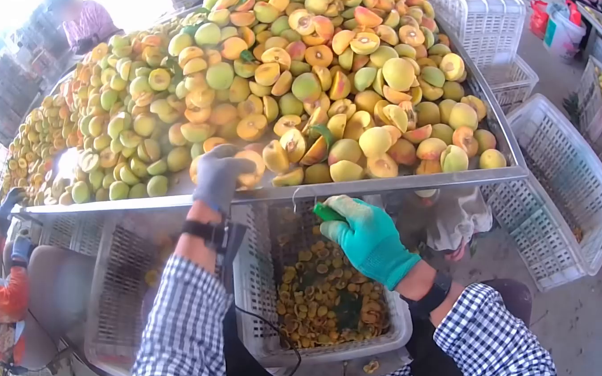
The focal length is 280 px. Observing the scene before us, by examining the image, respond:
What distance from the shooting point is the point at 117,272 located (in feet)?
2.393

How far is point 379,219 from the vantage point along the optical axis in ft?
1.039

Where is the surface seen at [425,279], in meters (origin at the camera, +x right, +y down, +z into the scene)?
(0.145, 0.105, 0.280)

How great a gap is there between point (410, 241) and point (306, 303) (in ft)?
1.202

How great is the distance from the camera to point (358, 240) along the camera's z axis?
31.1cm

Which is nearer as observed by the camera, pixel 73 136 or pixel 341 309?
pixel 341 309

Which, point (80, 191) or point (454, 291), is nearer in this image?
point (454, 291)

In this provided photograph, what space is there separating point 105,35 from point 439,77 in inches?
79.51

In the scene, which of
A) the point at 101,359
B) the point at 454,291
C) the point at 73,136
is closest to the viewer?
the point at 454,291

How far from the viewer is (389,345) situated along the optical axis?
1.469 ft

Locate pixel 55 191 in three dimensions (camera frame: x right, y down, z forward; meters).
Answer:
(-0.877, 0.016, 0.690)

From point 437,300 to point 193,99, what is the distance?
0.600m

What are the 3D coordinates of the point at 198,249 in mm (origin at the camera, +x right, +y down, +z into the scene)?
(-134, 81, 339)

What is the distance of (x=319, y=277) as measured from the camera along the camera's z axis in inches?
31.35

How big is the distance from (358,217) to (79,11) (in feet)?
7.545

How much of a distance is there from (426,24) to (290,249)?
2.632 ft

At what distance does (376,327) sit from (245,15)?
89.0 cm

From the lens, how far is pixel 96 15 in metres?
1.245

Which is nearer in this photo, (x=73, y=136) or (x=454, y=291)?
(x=454, y=291)

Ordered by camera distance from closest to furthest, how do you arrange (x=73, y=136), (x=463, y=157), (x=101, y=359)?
(x=463, y=157)
(x=101, y=359)
(x=73, y=136)

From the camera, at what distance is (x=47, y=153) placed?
81.8 centimetres

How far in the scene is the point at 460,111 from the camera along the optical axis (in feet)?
1.525

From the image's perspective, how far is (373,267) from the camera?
0.302 m
